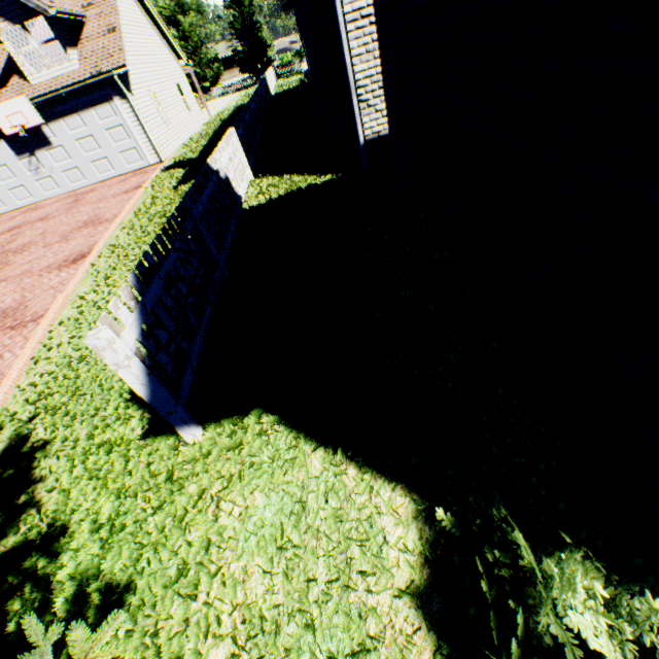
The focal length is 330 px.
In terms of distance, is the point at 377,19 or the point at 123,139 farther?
the point at 123,139

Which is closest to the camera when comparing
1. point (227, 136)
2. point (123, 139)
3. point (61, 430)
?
point (61, 430)

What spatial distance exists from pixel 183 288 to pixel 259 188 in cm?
558

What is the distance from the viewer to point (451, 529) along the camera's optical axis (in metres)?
2.09

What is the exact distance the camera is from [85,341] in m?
2.28

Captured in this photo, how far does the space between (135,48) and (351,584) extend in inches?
857

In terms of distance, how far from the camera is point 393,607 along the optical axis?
2.12m

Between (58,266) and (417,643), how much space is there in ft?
35.6

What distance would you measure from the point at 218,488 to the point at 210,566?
1.76 feet

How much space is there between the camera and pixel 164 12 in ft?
126

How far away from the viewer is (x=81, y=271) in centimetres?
801

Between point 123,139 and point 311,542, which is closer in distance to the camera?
point 311,542

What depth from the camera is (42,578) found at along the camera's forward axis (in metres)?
3.13

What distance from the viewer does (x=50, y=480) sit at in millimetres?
4180

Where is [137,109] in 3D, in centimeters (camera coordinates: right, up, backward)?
(-824, 943, -1413)

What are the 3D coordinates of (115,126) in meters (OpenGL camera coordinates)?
(-9.38, 8.93, -14.47)

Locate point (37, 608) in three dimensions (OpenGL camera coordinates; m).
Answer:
(-2.51, -2.40, -2.84)

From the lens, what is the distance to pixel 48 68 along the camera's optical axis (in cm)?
1320

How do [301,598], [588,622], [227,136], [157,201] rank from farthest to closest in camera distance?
[157,201], [227,136], [301,598], [588,622]

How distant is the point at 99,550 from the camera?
2.84m

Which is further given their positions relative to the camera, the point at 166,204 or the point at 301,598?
the point at 166,204

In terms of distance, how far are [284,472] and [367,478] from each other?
712mm

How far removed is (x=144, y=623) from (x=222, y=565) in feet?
2.33
